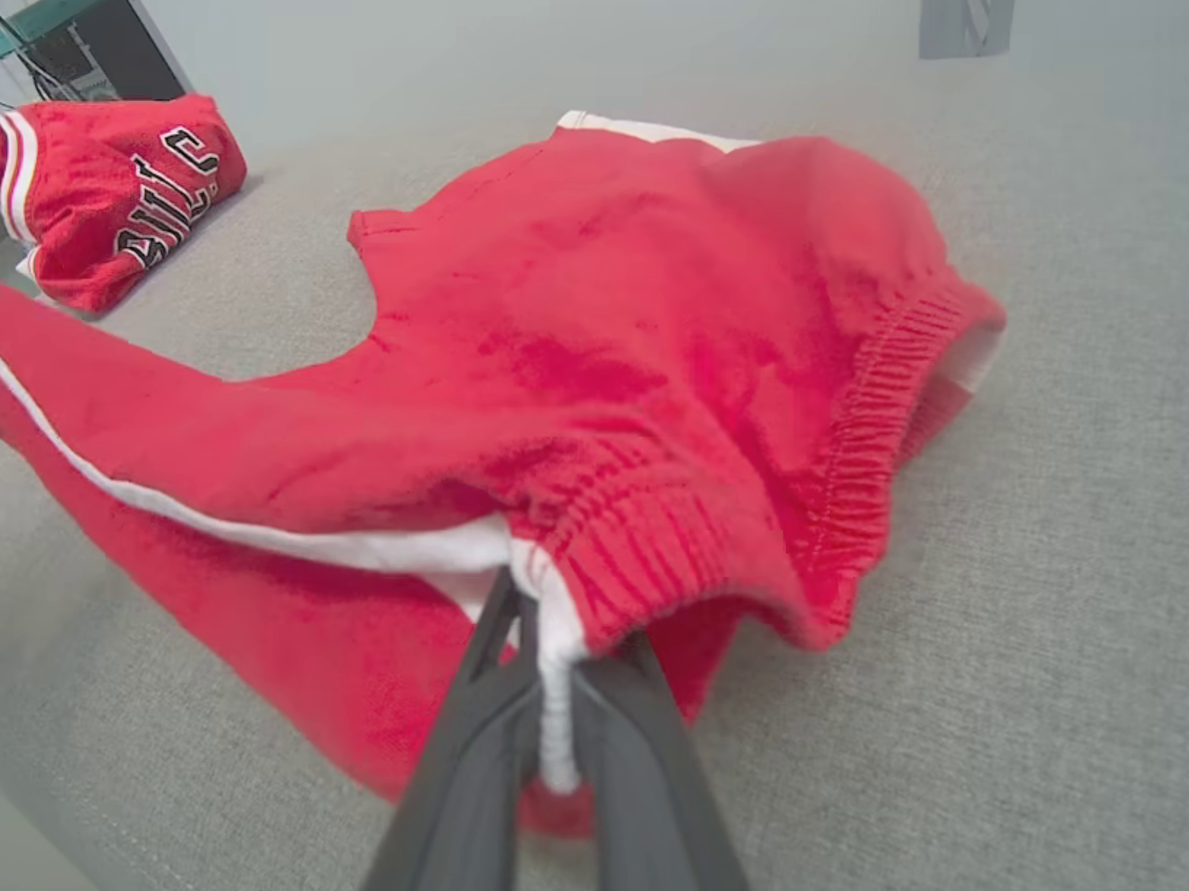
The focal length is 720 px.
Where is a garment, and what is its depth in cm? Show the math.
Location: (104, 173)
Edge pixels: (41, 102), (174, 248)
Apparent size = sqrt((174 - 41)^2 + (248 - 102)^2) = 197 px
True size: about 12.1 cm
Depth = focal length * true size / apparent size = 720 * 12.1 / 197 = 44.2 cm
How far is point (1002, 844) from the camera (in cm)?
13.0
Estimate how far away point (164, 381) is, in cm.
18.5
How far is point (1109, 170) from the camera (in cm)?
25.0
